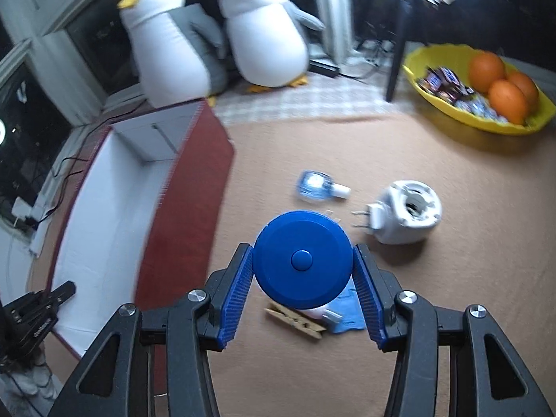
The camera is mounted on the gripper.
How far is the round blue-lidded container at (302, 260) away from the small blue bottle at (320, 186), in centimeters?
16.7 cm
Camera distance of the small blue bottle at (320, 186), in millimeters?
272 mm
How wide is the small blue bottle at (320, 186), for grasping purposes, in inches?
1.2 in
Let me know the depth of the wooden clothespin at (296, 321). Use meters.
0.202 m
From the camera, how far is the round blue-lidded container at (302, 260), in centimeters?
10.9 cm
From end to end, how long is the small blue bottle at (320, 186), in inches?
2.4 in
